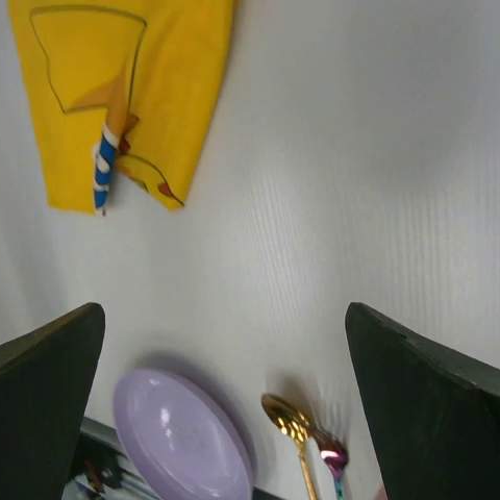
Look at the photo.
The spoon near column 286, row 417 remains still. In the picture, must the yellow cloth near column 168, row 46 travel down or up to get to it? down
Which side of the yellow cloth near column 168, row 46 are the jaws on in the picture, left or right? right
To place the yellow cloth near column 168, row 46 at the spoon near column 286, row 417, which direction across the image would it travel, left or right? right
